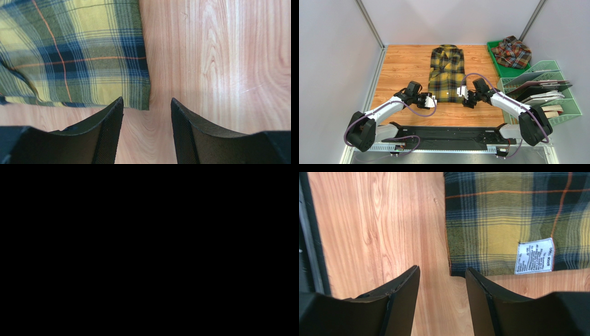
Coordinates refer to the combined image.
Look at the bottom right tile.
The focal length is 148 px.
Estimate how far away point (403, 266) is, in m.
0.191
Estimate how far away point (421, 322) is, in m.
0.201
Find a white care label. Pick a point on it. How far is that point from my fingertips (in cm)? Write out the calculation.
Where the fingertips would meet: pixel (442, 270), depth ~ 14.9 cm
White care label: pixel (534, 256), depth ~ 17.4 cm
Ahead = object depth - fingertip depth = 17.4 - 14.9 = 2.5 cm
Right of the fingertips ~ 11.1 cm
Down from the fingertips ~ -1.3 cm
Total distance = sqrt(ahead**2 + right**2 + down**2) = sqrt(2.5**2 + 11.1**2 + (-1.3)**2) = 11.5 cm
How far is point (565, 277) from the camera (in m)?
0.208
